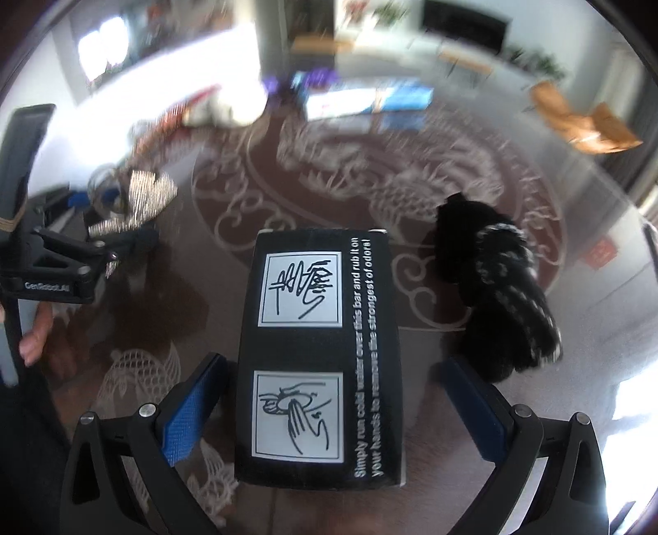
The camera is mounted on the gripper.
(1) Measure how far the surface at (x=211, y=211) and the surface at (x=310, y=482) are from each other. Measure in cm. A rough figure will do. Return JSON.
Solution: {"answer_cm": 18}
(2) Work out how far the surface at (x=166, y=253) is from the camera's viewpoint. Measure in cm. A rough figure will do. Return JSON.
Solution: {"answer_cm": 15}
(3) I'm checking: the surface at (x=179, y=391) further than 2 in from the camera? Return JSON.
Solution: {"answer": true}
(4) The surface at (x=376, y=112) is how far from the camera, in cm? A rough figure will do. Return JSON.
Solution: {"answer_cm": 23}
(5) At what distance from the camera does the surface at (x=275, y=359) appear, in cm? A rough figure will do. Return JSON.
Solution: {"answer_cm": 8}
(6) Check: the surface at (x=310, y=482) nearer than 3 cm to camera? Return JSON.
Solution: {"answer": false}
